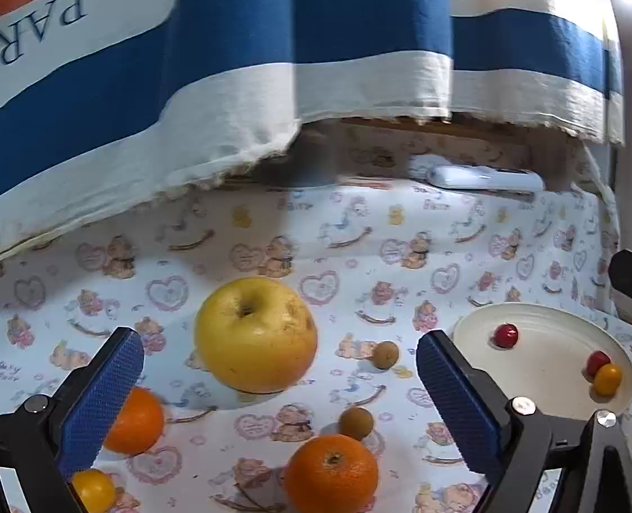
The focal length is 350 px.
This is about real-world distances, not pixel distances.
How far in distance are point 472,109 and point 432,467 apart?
336 millimetres

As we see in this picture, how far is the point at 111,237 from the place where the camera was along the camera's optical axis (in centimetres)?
24.0

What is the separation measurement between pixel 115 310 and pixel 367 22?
11.84 inches

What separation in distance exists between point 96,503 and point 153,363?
0.491 feet

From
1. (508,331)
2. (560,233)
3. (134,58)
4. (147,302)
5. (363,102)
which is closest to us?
(134,58)

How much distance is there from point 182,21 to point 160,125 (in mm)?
60

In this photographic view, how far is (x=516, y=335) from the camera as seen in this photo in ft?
0.96

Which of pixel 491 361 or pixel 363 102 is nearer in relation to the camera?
pixel 363 102

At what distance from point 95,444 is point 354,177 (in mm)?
317

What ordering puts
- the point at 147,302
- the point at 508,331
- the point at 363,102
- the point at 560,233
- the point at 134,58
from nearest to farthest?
the point at 134,58 < the point at 363,102 < the point at 147,302 < the point at 508,331 < the point at 560,233

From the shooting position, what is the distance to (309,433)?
0.21 meters

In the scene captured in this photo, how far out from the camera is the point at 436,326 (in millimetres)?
339

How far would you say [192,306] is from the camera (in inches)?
10.94

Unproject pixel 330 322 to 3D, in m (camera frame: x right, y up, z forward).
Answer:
(0.014, -0.060, 0.312)

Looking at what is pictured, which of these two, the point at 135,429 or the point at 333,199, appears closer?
the point at 135,429

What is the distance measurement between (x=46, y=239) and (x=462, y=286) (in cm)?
37.6

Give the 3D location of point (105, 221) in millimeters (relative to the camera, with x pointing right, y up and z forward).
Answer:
(-165, 26, 234)

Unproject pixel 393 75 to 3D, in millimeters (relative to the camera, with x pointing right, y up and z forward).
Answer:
(55, 119, 204)

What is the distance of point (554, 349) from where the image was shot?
0.28 m

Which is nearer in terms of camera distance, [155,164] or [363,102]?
[155,164]

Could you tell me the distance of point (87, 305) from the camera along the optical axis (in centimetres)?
24.5

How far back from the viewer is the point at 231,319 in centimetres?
22.3

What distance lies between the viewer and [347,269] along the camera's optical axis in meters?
0.30
